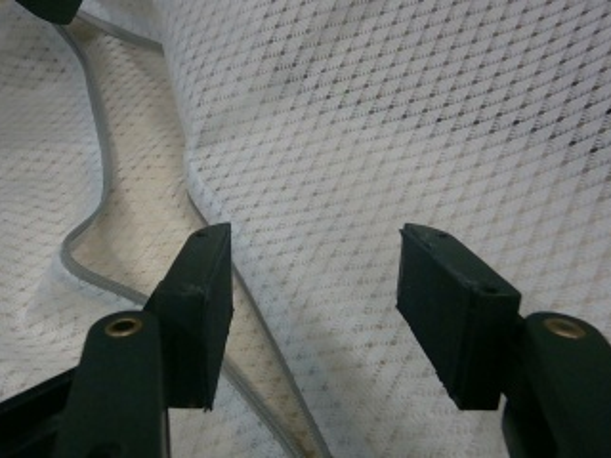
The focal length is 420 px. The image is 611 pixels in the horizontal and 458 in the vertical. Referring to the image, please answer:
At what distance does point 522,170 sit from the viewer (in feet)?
0.63

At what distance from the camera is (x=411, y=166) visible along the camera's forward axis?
0.632 feet

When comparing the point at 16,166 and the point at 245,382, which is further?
the point at 16,166

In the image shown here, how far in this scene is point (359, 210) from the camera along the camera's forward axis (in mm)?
181

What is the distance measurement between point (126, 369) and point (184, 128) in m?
0.17

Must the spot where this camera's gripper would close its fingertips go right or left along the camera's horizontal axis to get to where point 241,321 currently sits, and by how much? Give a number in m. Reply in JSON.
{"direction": "left", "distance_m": 0.027}

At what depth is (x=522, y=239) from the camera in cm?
17.8

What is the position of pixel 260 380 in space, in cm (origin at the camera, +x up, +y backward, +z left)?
(-5.5, -14.9, 1.7)

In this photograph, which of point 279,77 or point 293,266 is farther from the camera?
point 279,77

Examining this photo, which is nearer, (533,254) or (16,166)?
(533,254)

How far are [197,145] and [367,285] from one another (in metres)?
0.10

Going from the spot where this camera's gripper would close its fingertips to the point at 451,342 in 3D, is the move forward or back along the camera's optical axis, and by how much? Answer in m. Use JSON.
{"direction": "back", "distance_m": 0.032}

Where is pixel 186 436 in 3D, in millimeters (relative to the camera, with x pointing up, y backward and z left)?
(-72, -141, 42)

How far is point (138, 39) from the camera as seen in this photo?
9.40 inches

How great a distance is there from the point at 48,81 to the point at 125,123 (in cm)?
5.9

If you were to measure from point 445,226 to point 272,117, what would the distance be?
93mm

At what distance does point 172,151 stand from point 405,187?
0.368 feet

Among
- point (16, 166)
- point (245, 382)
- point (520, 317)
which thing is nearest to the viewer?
point (520, 317)

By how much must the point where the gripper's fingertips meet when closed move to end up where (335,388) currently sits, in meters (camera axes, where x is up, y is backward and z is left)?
(-0.048, -0.035, -0.009)

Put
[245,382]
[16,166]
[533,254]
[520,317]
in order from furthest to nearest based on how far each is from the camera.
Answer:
1. [16,166]
2. [533,254]
3. [245,382]
4. [520,317]

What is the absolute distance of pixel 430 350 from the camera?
0.09 m

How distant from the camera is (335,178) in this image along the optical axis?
0.19m

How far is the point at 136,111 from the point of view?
21.3cm

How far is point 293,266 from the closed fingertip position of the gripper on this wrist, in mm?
57

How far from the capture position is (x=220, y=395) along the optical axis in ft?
0.48

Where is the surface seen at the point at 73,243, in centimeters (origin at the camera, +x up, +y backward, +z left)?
(-0.6, -17.1, 10.0)
